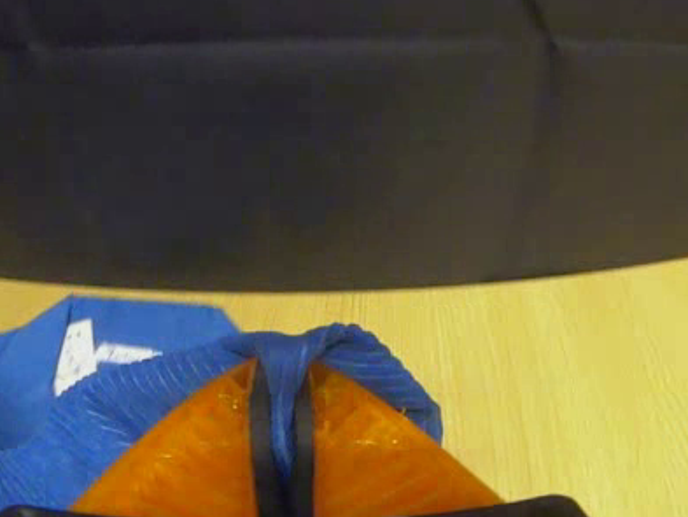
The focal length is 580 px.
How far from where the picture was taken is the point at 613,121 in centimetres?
33.2

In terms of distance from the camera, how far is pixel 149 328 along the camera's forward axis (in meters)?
0.413

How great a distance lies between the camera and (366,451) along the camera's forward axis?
10.6 cm

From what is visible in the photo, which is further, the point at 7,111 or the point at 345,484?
the point at 7,111

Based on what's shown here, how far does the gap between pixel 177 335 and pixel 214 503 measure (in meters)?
0.335

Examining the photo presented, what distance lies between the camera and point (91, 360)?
15.45 inches

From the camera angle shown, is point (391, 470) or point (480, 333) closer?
point (391, 470)

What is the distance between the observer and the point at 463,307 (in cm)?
43.7

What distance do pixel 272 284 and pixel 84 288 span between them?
0.180 meters

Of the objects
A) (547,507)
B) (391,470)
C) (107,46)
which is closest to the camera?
(547,507)

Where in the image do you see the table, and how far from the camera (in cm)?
[639,424], 31.6 cm

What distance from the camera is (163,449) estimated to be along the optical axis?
0.339 ft

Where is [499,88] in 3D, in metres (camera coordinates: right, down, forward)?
(0.097, -0.112, 0.315)

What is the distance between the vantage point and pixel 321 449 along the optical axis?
4.15 inches

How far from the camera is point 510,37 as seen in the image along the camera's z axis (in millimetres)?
289

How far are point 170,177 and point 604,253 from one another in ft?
1.133

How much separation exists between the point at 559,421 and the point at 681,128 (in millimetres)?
235

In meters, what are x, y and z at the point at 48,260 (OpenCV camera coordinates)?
(-0.263, 0.012, 0.456)
